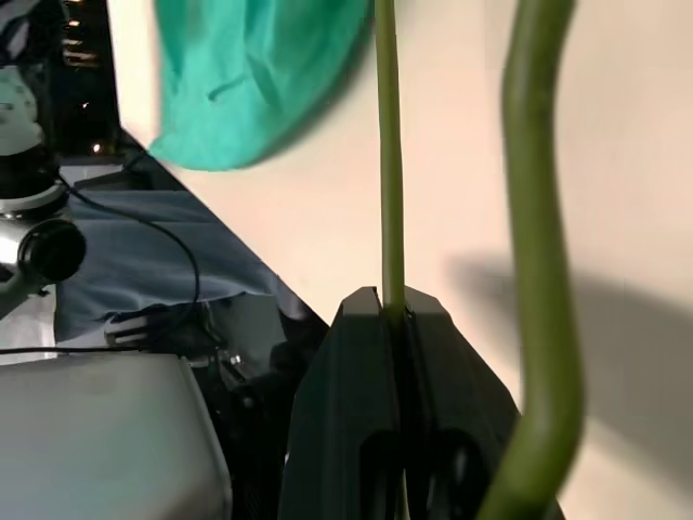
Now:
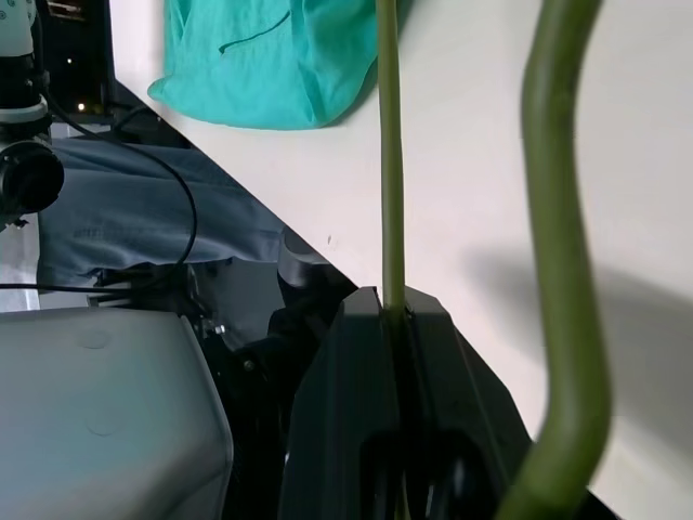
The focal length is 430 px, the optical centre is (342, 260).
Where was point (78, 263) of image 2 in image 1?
[93, 309]
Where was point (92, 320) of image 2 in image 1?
[96, 369]
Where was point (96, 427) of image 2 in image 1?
[99, 473]
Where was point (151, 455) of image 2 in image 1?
[151, 498]
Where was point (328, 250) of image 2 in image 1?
[302, 293]
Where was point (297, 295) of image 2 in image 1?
[298, 327]
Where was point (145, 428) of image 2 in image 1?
[146, 471]
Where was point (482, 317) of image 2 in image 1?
hidden
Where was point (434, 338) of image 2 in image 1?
on the gripper
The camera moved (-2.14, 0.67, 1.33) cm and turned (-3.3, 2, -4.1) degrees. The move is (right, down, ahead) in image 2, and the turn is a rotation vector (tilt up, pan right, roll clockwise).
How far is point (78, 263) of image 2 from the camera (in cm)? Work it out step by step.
Match in image 1: (93, 309)
Lens distortion: small
Corrected for the turn = (93, 309) rotated by (3.3, -2, 4.1) degrees = (71, 266)
Disparity in x = 71 − 78 = -7 px, too small to triangulate
Depth by eye ≈ 84.7 cm
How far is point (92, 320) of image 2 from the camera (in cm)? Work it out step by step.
Match in image 1: (96, 369)
Lens distortion: small
Corrected for the turn = (96, 369) rotated by (3.3, -2, 4.1) degrees = (72, 327)
Disparity in x = 72 − 92 = -20 px
Pixels from centre = 72 − 342 = -270 px
Depth = (focal length × move right − pixels from centre × move ahead) ÷ disparity = (430 × (-2.14) − (-270) × 1.33) ÷ (-20) = (-920.2 − (-359.1)) ÷ (-20) = -561.1 ÷ (-20) = 28.1 cm
